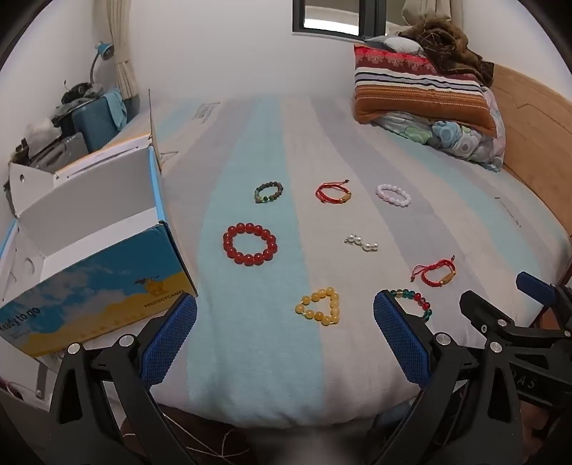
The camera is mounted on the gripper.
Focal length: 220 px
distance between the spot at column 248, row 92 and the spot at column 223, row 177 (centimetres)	93.5
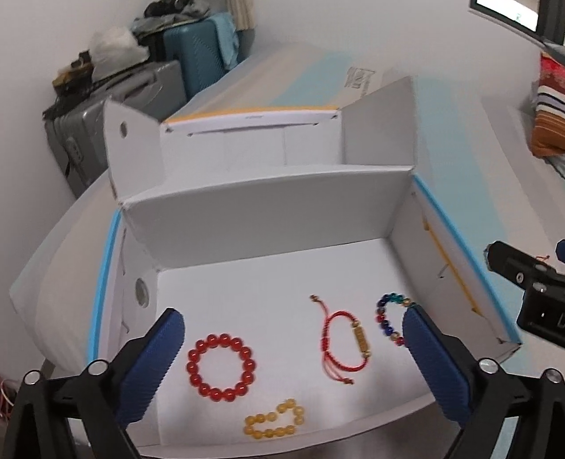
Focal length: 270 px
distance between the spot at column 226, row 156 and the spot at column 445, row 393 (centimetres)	47.5
